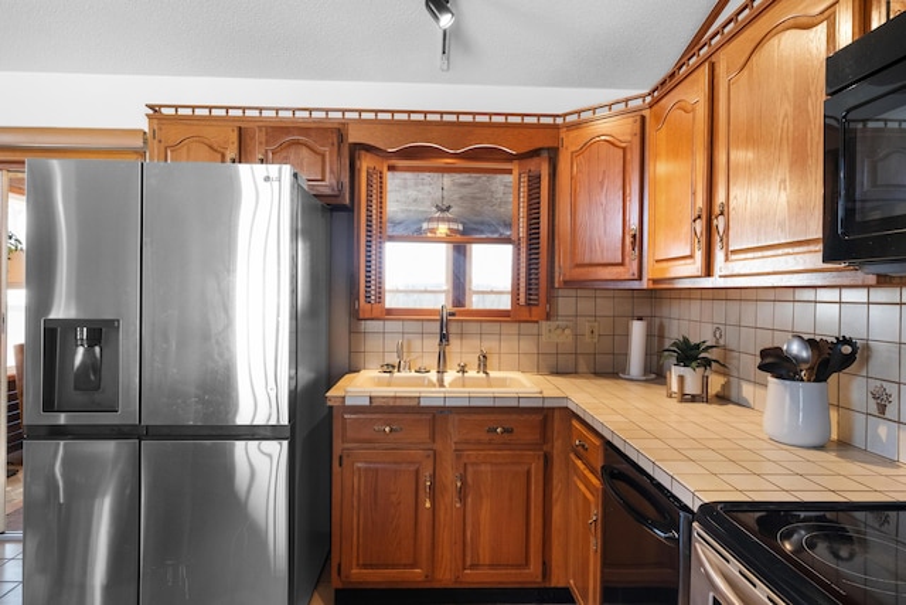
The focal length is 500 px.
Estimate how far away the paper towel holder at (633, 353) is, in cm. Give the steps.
Opposite edges: (641, 317), (633, 380)
True size ≈ 30.3 cm
Size in pixels = √((641 − 633)² + (380 − 317)²) = 64 px
Depth = focal length × true size ÷ size in pixels = 500 × 30.3 ÷ 64 = 236.7 cm
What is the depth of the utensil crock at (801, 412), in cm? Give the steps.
Opposite edges: (797, 381), (797, 447)
True size ≈ 18.0 cm
Size in pixels = 447 − 381 = 66 px
Depth = focal length × true size ÷ size in pixels = 500 × 18.0 ÷ 66 = 136.4 cm
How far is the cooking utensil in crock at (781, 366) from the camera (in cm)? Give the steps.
Opposite edges: (757, 367), (799, 372)
True size ≈ 12.1 cm
Size in pixels = √((799 − 757)² + (372 − 367)²) = 42 px
Depth = focal length × true size ÷ size in pixels = 500 × 12.1 ÷ 42 = 144.0 cm
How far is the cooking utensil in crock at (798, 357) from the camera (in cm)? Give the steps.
Opposite edges: (784, 344), (807, 377)
True size ≈ 11.0 cm
Size in pixels = √((807 − 784)² + (377 − 344)²) = 40 px
Depth = focal length × true size ÷ size in pixels = 500 × 11.0 ÷ 40 = 137.5 cm
